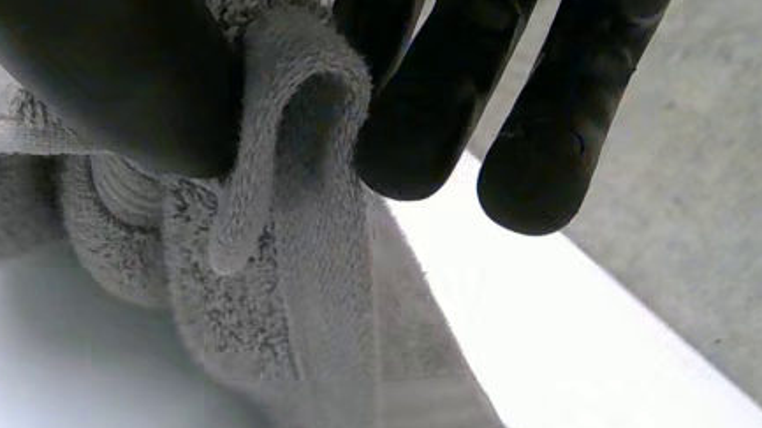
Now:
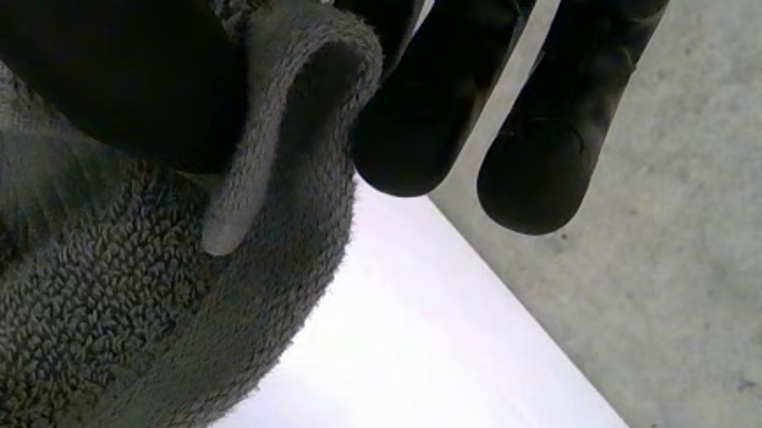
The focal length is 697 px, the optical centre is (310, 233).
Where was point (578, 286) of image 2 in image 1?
[615, 197]
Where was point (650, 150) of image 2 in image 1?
[683, 30]
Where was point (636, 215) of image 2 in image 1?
[674, 109]
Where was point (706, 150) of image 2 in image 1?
[751, 20]
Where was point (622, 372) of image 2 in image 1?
[675, 286]
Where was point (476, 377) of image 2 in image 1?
[509, 323]
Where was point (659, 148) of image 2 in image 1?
[693, 27]
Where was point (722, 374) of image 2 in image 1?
out of view
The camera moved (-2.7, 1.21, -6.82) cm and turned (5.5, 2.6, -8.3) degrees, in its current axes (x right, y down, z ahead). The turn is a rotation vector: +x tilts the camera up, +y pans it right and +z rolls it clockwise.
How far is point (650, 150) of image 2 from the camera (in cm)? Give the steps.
Match in image 1: (683, 30)
Lens distortion: small
With the camera's turn undone = (683, 30) rotated by (-5.5, -2.6, 8.3) degrees = (656, 155)
Disparity in x = 656 − 650 = 6 px, too small to triangulate
Estimated depth ≈ 62.9 cm
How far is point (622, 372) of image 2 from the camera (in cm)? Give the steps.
Match in image 1: (675, 286)
Lens distortion: small
With the camera's turn undone = (675, 286) rotated by (-5.5, -2.6, 8.3) degrees = (625, 402)
Disparity in y = 402 − 372 = 30 px
Pixels from centre = 402 − 233 = 169 px
Depth = (focal length × move down − pixels from centre × move ahead) ÷ disparity = (697 × 1.21 − 169 × (-6.82)) ÷ 30 = (843.37 − (-1152.58)) ÷ 30 = 1995.95 ÷ 30 = 66.5 cm
